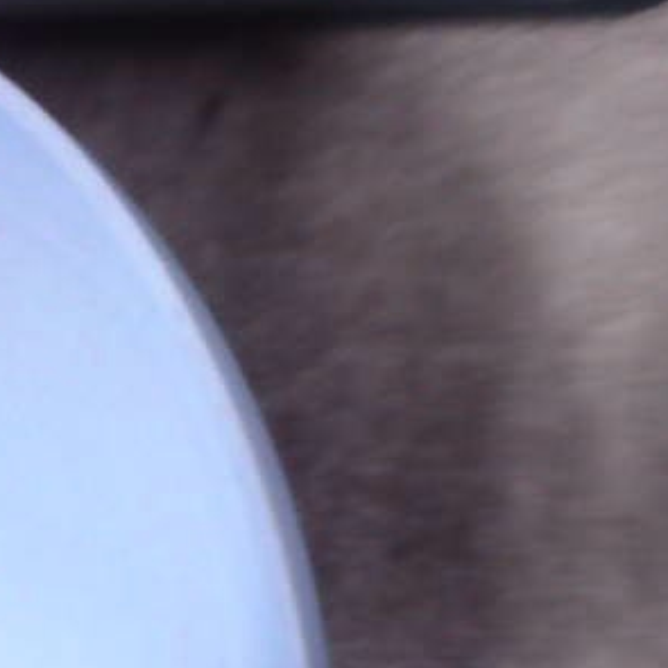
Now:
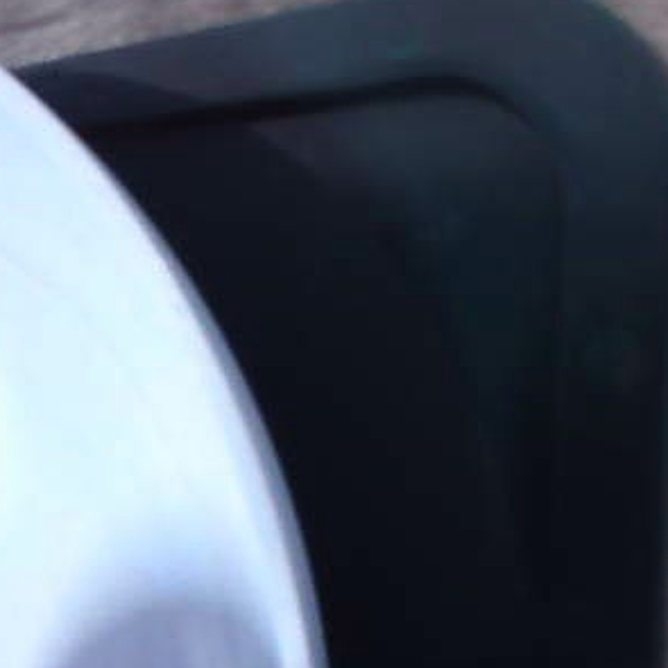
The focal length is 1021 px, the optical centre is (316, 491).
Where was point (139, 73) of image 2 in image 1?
out of view
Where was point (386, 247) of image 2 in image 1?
out of view
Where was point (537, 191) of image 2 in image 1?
out of view
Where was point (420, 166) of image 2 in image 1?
out of view
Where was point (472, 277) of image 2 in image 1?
out of view
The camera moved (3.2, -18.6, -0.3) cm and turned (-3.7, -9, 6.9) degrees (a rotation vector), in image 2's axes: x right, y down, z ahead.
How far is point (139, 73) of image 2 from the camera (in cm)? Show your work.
In image 1: out of view, so can't triangulate
Depth ~ 13.1 cm
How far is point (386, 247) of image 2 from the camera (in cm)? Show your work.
In image 1: out of view, so can't triangulate
Depth ~ 11.9 cm
